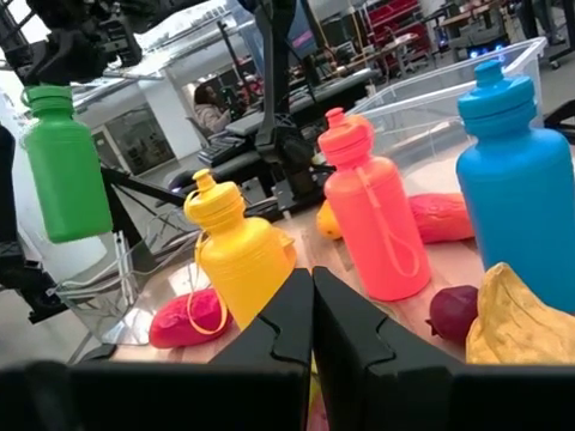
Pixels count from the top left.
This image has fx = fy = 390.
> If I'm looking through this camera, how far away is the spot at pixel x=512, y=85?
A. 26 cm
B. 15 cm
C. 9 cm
A
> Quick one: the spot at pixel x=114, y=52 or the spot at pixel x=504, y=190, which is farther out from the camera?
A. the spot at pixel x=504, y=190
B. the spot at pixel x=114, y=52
B
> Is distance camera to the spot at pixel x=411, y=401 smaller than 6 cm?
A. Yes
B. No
A
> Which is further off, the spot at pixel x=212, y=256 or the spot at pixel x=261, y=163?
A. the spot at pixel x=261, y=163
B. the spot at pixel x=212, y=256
A
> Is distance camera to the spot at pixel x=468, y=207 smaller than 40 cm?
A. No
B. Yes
B
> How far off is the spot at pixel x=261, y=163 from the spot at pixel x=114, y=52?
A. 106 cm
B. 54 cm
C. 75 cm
C
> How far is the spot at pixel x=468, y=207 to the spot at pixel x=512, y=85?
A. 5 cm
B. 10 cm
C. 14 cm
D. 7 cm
B
